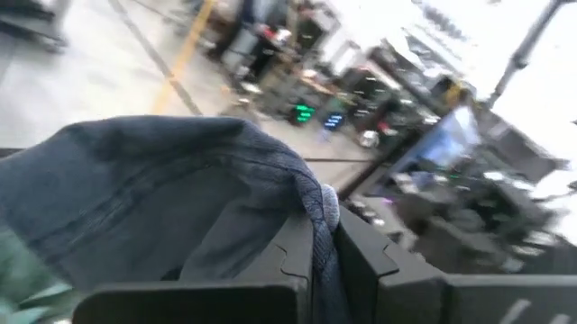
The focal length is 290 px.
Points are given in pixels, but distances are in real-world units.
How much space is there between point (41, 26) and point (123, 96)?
2.564 ft

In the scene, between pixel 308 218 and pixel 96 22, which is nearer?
pixel 308 218

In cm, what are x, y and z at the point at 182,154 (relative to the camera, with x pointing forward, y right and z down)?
(13.5, -5.0, -0.5)

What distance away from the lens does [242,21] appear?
14.742 feet

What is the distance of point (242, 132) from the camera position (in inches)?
4.83

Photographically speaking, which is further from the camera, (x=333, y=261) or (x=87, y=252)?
(x=87, y=252)

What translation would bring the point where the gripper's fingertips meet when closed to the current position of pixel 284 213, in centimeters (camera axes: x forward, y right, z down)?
(0.7, -1.3, 0.0)

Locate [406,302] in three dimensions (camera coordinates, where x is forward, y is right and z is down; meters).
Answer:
(0.047, 0.019, 0.022)

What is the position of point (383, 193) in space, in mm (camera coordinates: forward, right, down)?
(1120, 356, 107)

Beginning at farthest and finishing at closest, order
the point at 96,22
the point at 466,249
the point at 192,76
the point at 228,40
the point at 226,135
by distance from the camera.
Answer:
the point at 228,40, the point at 192,76, the point at 96,22, the point at 466,249, the point at 226,135

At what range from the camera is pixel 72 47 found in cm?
262.2

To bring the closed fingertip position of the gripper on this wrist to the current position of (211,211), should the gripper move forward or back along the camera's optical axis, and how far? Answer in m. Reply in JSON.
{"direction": "forward", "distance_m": 0.029}

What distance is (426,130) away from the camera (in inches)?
37.63

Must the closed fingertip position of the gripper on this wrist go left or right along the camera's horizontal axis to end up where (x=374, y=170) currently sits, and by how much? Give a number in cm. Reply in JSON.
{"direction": "right", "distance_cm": 29.9}

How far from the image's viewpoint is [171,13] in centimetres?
469.4

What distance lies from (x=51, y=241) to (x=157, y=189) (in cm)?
5.3

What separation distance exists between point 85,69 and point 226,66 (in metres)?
2.594

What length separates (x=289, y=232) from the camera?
8.2 centimetres

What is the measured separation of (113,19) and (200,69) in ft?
3.886

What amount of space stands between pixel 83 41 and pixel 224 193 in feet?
11.549

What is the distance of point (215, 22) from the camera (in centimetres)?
464.8

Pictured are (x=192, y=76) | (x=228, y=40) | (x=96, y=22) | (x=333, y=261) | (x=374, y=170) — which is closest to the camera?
(x=333, y=261)

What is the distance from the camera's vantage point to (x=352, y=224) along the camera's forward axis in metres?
0.087

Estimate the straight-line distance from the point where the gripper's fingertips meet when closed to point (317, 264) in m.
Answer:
0.029

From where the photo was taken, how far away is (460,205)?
31.2cm

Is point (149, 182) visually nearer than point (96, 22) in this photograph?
Yes

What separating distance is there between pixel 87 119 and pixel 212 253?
2.467m
